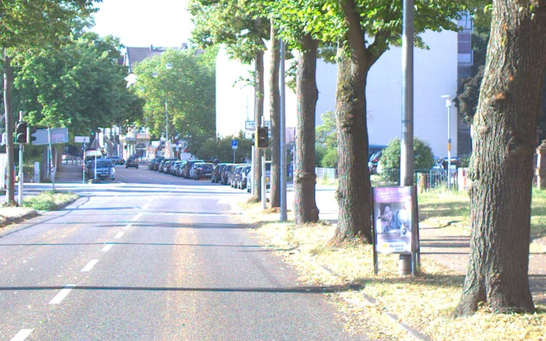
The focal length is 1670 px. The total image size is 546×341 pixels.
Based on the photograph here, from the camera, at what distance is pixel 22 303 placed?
64.9 feet

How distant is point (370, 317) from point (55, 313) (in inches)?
135

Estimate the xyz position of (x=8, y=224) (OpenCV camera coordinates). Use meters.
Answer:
(-7.08, 1.43, 44.52)

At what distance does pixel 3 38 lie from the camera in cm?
4622

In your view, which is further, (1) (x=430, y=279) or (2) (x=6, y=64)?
(2) (x=6, y=64)

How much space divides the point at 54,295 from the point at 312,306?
3.34m

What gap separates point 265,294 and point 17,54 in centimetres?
3404

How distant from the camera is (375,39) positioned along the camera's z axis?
27643mm

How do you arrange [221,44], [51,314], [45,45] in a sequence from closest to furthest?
[51,314] < [45,45] < [221,44]

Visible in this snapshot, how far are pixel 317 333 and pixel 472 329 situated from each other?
6.24 ft

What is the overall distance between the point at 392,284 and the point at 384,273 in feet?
5.89

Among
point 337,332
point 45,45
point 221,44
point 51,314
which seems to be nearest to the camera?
point 337,332

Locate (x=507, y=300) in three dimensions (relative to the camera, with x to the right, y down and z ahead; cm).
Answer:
(208, 115, 1495)

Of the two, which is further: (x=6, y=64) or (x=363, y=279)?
(x=6, y=64)

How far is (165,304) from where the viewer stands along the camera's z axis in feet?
64.4

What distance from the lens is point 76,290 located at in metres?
21.5

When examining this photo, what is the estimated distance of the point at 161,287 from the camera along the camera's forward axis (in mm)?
22484

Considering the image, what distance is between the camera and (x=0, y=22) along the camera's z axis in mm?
44877

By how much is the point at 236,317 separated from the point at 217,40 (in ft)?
156

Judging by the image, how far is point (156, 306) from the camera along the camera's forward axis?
62.6 feet

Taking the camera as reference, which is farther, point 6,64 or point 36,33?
point 6,64

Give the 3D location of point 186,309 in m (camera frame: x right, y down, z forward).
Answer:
(-0.98, 1.55, 18.80)

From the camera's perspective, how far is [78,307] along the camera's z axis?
1885cm
